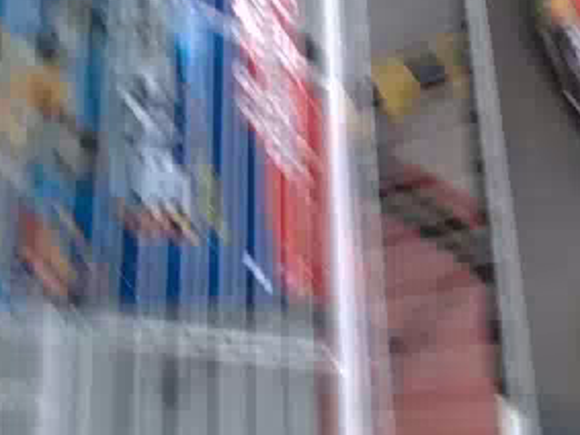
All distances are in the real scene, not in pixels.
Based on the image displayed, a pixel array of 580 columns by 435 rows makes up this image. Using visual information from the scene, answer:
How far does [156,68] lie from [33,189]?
0.092 meters

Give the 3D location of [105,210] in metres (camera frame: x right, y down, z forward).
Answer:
(-0.095, -0.004, 0.422)

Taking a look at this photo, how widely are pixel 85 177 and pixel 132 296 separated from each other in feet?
0.219

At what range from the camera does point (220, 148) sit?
1.420ft

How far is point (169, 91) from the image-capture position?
0.427 metres

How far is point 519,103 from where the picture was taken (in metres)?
1.118

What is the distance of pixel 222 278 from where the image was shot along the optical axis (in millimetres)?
434

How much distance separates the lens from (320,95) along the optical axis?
468mm

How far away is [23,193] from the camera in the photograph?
17.16 inches

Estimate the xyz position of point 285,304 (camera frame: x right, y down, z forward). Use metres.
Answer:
(-0.002, 0.047, 0.447)

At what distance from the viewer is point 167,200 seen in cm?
42.3

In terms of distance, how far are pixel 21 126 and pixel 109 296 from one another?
105 mm

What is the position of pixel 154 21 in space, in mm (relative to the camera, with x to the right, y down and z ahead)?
(-73, -106, 431)

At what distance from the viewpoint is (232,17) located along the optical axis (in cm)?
44.4

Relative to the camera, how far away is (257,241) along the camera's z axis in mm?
440
